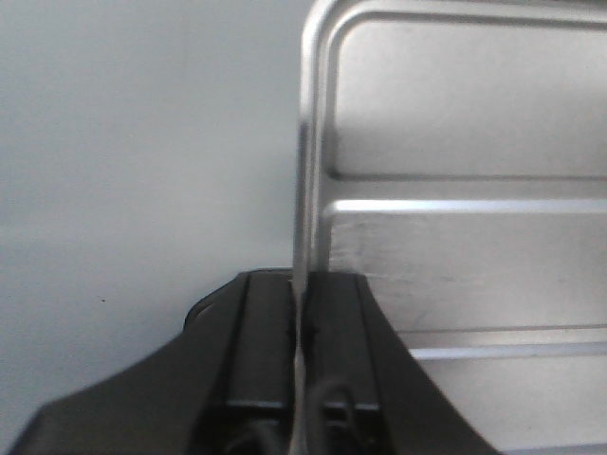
**I'm trying to tell which is farther from the camera, the spot at (484, 337) or the spot at (309, 204).**
The spot at (484, 337).

**i need the depth for the spot at (283, 418)**
0.073 m.

**How far from the camera would you say the spot at (330, 138) is?**
0.113 m.

